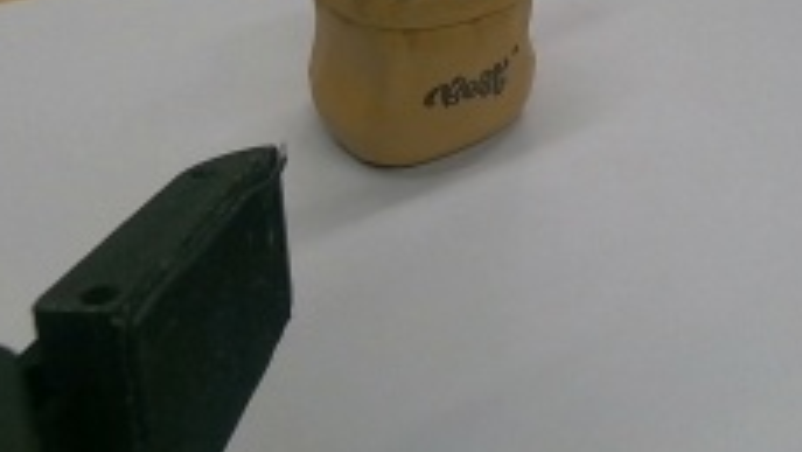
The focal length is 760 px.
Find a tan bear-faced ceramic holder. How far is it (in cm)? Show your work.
Location: (422, 50)
Edges: (316, 24), (527, 24)
Size in the image = 527 - 316 = 211 px
True size ~ 7.2 cm
Distance = focal length * true size / size in the image = 760 * 7.2 / 211 = 25.9 cm
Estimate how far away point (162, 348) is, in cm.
6.5
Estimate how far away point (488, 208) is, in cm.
26.7
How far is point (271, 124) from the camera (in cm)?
29.7
